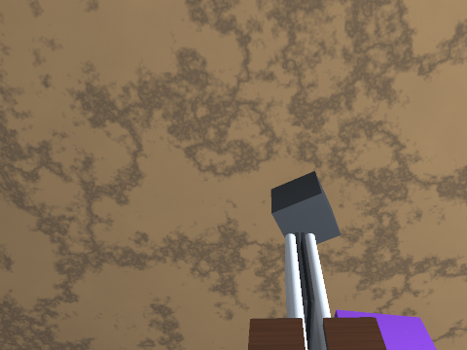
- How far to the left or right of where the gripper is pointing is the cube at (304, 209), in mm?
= right 12
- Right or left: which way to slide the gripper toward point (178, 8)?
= left
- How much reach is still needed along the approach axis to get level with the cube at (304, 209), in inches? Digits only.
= 3.8
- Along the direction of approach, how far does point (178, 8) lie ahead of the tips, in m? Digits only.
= 0.137
